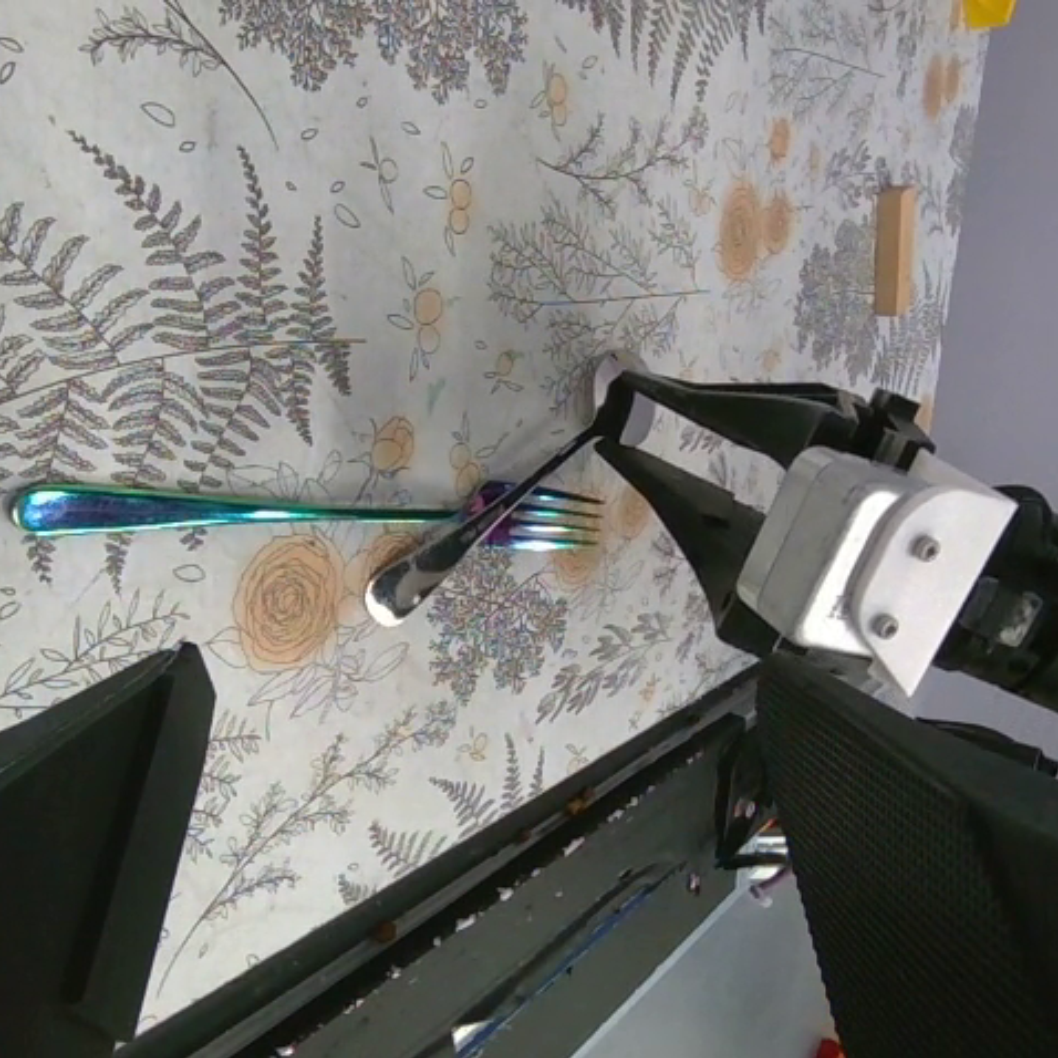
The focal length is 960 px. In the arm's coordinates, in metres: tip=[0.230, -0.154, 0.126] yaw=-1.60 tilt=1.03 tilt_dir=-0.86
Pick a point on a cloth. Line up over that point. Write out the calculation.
Cloth: at (193, 244)
Going straight down, the gripper lands at: (90, 538)
Error right in the image ≈ 0.033 m
Error up in the image ≈ 0.066 m
Image right, in the arm's axes = (cos(yaw), sin(yaw)) = (cos(-1.60), sin(-1.60)) = (-0.029, -1.000)
Image up, in the arm's axes = (-sin(yaw), cos(yaw)) = (1.000, -0.029)
Move = error right * image right + error up * image up = 0.033 * (-0.029, -1.000) + 0.066 * (1.000, -0.029) = (0.065, -0.035) m
Goal = tip + move = (0.230, -0.154) + (0.065, -0.035) = (0.295, -0.189) m
Distance to move = sqrt(0.065^2 + (-0.035)^2) = 0.074 m
Lined up before the move (within 0.02 m)? 0.074 >= 0.02, so no
